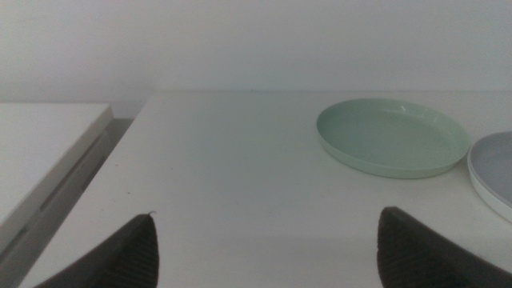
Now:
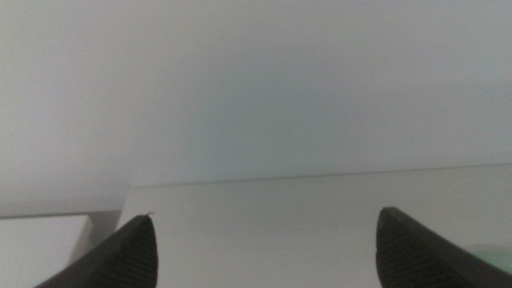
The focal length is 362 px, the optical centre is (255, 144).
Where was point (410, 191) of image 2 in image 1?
[442, 106]
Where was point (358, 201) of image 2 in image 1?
[387, 109]
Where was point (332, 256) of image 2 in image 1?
[359, 141]
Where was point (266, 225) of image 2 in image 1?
[288, 120]
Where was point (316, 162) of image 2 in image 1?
[342, 78]
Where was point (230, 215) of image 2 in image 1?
[250, 113]
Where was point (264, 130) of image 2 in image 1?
[291, 33]
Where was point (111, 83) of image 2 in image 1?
out of view
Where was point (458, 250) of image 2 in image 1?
on the gripper
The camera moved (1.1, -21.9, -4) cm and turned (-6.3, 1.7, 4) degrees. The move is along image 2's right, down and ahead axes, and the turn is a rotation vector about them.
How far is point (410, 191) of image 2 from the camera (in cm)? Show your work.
In image 1: (442, 106)
Lens distortion: small
With the camera's turn undone = (442, 106) rotated by (6.3, -1.7, -4) degrees = (428, 53)
Shift in y = 53 - 191 = -138 px
Pixels from centre = 53 - 144 = -91 px
Depth = (focal length × move down - pixels from centre × move ahead) / shift = (362 × (-21.9) - (-91) × (-4)) / (-138) = (-7927.8 - 364) / (-138) = -8291.8 / (-138) = 60.1 cm
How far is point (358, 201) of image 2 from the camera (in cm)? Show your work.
In image 1: (387, 109)
Lens distortion: small
With the camera's turn undone = (387, 109) rotated by (6.3, -1.7, -4) degrees = (373, 60)
Shift in y = 60 - 201 = -141 px
Pixels from centre = 60 - 144 = -84 px
Depth = (focal length × move down - pixels from centre × move ahead) / shift = (362 × (-21.9) - (-84) × (-4)) / (-141) = (-7927.8 - 336) / (-141) = -8263.8 / (-141) = 58.6 cm
